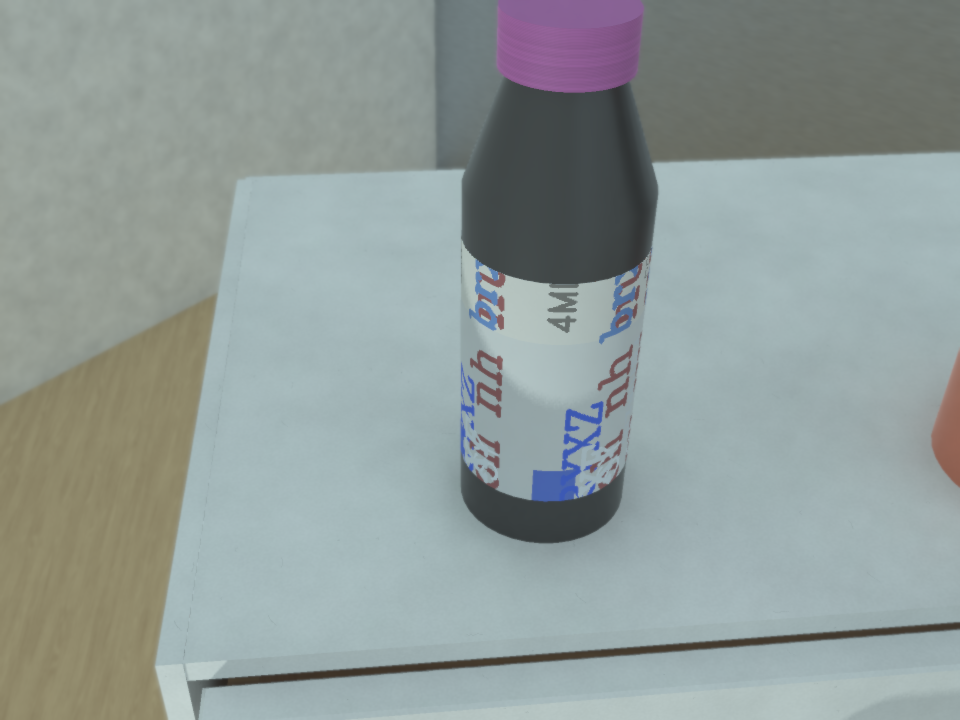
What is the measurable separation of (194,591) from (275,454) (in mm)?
53

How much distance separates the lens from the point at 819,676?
0.259 metres

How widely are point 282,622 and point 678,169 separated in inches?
11.14

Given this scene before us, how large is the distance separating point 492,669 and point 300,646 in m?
0.046

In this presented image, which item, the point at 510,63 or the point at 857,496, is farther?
the point at 857,496

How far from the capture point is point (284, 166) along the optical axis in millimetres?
3333

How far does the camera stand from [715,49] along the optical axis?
3.012 metres

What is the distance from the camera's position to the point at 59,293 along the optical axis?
9.395 ft

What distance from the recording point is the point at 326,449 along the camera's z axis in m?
0.312

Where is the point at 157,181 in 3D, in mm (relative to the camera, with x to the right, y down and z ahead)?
(-885, -490, 2976)

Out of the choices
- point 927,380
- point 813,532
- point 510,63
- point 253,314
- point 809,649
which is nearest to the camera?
point 510,63

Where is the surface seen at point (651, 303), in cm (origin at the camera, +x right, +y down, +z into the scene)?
(6.0, -2.0, 37.7)

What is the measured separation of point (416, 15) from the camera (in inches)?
139.46

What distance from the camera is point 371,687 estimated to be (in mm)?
255

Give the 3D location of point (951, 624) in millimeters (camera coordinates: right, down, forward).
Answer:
(181, 102, 417)

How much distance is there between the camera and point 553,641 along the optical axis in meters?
0.259

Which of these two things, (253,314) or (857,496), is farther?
(253,314)

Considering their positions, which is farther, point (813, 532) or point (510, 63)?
point (813, 532)

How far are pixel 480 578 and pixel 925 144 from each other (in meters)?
2.796

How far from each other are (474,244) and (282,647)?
10.4 cm

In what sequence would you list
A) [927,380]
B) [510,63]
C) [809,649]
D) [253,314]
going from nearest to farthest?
[510,63] < [809,649] < [927,380] < [253,314]

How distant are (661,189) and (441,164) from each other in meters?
3.524

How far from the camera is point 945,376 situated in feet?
1.130
